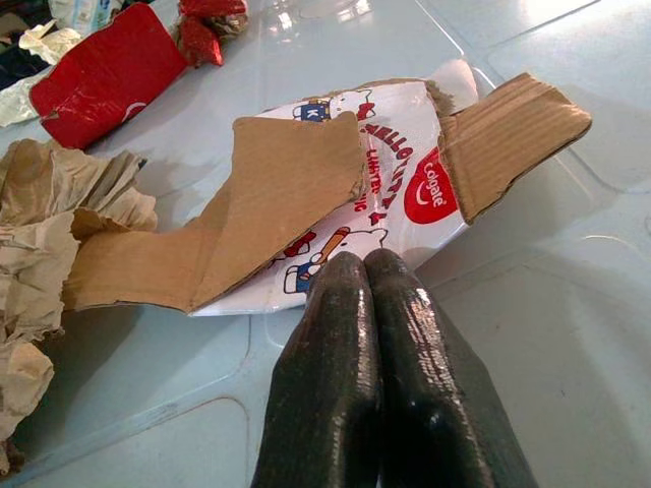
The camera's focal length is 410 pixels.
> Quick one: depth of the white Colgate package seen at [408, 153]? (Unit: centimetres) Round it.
14
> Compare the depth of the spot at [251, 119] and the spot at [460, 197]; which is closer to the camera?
spot at [460, 197]
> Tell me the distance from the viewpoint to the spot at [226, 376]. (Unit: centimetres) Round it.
12
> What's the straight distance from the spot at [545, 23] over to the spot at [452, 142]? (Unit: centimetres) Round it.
9
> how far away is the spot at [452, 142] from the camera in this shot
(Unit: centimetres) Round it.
13
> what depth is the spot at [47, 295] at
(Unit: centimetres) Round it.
14
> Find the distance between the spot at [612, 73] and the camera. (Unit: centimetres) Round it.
13
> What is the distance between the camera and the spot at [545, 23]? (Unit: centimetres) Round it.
17
